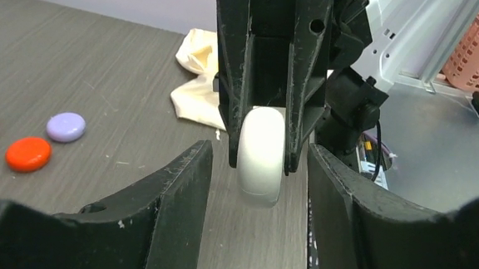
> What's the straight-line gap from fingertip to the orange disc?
Estimated at 392 mm.
